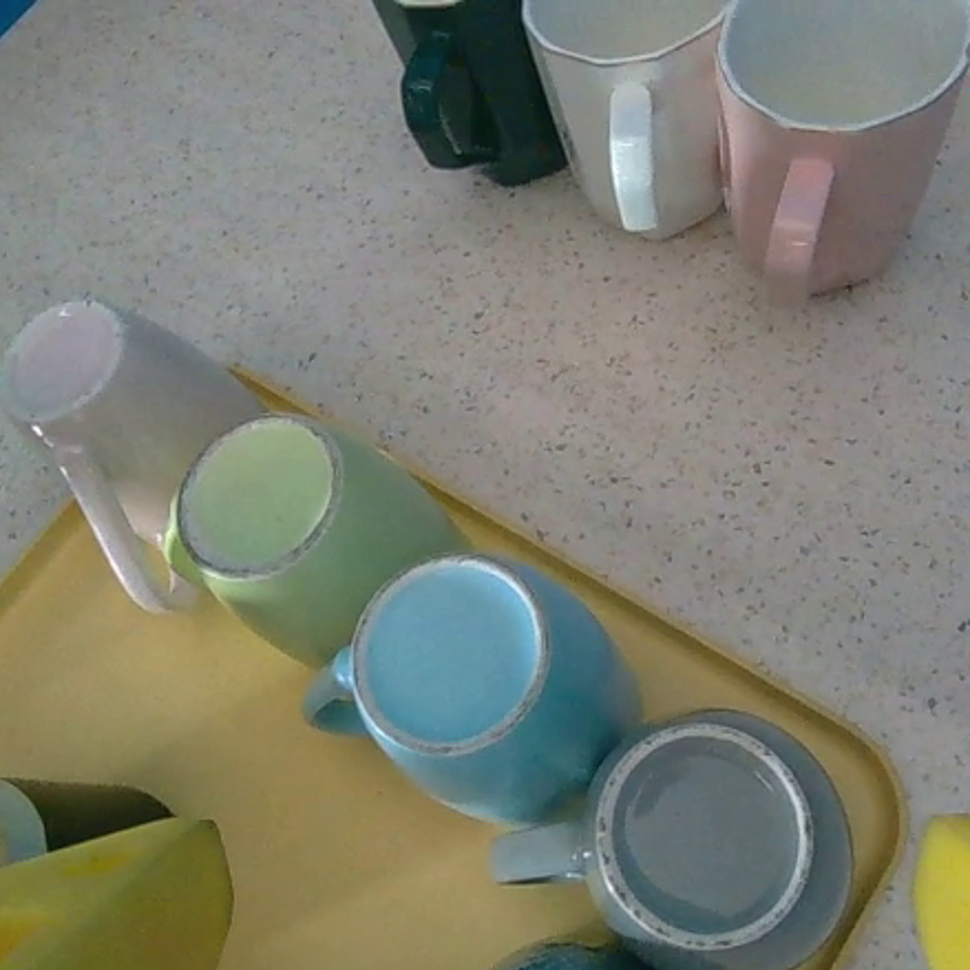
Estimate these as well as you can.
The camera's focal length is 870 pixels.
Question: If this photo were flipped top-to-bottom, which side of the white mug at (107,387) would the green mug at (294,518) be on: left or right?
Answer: Right.

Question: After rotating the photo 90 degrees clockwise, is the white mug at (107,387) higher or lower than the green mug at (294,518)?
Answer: Higher.

